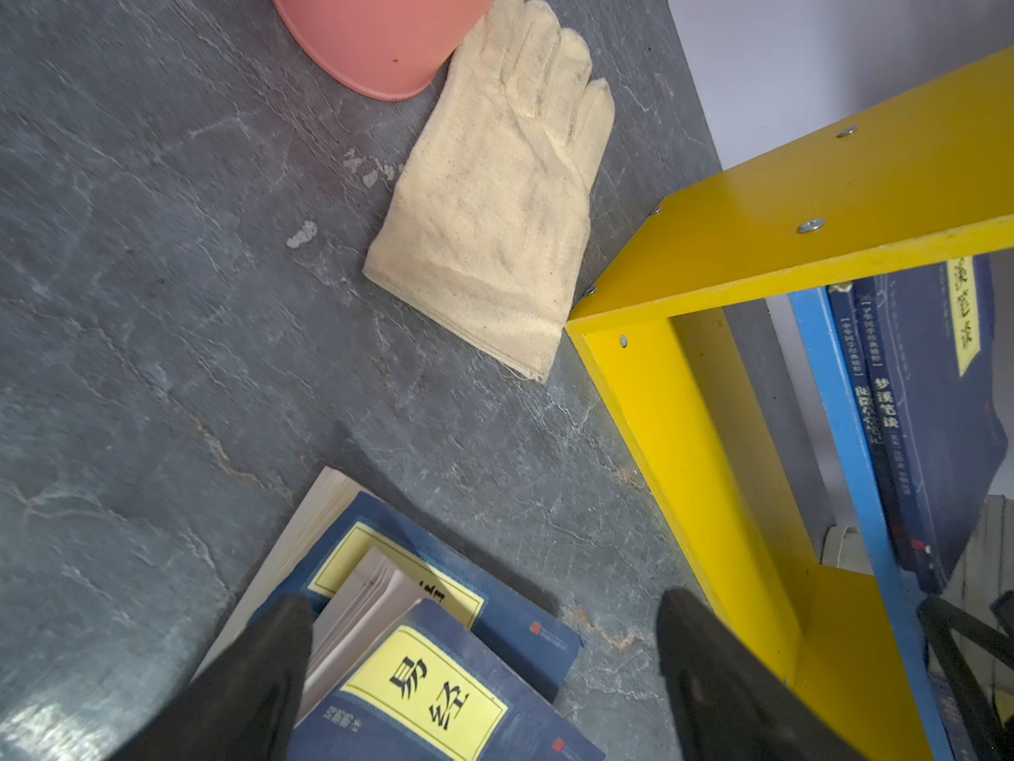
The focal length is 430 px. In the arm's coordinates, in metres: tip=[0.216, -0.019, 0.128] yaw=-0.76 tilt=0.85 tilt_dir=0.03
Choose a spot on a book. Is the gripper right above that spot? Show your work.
Book: at (428, 699)
Where the gripper would land: (312, 531)
Error right in the picture: about 0.050 m
Error up in the picture: about -0.074 m
Picture right, in the arm's axes = (cos(yaw), sin(yaw)) = (cos(-0.76), sin(-0.76)) = (0.725, -0.689)
Picture up, in the arm's axes = (-sin(yaw), cos(yaw)) = (0.689, 0.725)
Move = error right * picture right + error up * picture up = 0.050 * (0.725, -0.689) + (-0.074) * (0.689, 0.725) = (-0.015, -0.088) m
Target = tip + move = (0.216, -0.019) + (-0.015, -0.088) = (0.201, -0.107) m
Length of the move = sqrt((-0.015)^2 + (-0.088)^2) = 0.089 m
Lined up (within 0.02 m)? 0.089 >= 0.02, so no
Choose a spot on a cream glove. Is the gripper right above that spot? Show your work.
Cream glove: at (478, 247)
Where the gripper would land: (312, 531)
Error right in the picture: about 0.096 m
Error up in the picture: about 0.137 m
Picture right, in the arm's axes = (cos(yaw), sin(yaw)) = (cos(-0.76), sin(-0.76)) = (0.725, -0.689)
Picture up, in the arm's axes = (-sin(yaw), cos(yaw)) = (0.689, 0.725)
Move = error right * picture right + error up * picture up = 0.096 * (0.725, -0.689) + 0.137 * (0.689, 0.725) = (0.164, 0.033) m
Target = tip + move = (0.216, -0.019) + (0.164, 0.033) = (0.380, 0.014) m
Length of the move = sqrt(0.164^2 + 0.033^2) = 0.167 m
Lined up (within 0.02 m)? 0.167 >= 0.02, so no
